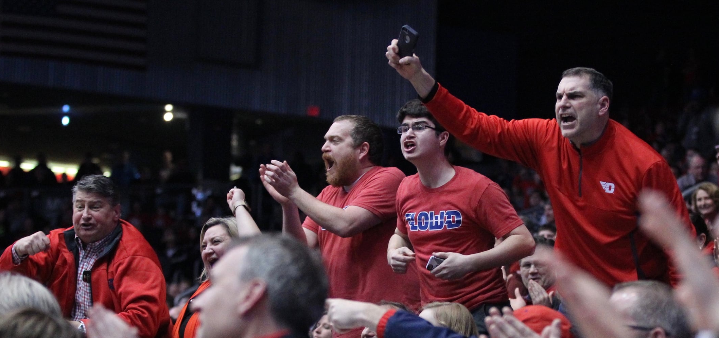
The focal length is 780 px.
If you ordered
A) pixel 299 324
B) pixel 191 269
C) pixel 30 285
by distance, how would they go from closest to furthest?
pixel 299 324
pixel 30 285
pixel 191 269

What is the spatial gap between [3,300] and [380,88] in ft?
39.1

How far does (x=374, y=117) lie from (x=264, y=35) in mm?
2453

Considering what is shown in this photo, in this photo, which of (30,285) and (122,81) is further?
(122,81)

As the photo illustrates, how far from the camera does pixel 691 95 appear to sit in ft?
43.1

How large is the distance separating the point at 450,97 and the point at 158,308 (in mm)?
1756

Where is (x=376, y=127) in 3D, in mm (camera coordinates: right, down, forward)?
(95, -224, 4234)

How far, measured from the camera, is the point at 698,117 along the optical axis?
9813 mm

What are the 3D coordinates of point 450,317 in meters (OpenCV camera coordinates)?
(0.37, 0.61, 3.21)

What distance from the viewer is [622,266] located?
129 inches

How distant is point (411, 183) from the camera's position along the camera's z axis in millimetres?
3865

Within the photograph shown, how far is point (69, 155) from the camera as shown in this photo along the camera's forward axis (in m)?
21.3

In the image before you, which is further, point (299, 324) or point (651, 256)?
point (651, 256)

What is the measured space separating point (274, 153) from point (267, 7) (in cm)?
576

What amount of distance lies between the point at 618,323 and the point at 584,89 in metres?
1.84

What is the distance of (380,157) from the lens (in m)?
4.29

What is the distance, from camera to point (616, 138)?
3.39 m

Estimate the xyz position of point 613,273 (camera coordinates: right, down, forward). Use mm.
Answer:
(1068, 441, 3275)

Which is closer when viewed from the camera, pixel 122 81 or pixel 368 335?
pixel 368 335

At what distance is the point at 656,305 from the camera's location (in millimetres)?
2273

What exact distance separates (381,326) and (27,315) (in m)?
1.03

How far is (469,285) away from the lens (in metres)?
3.62

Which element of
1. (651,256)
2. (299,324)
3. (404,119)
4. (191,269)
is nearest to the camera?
(299,324)
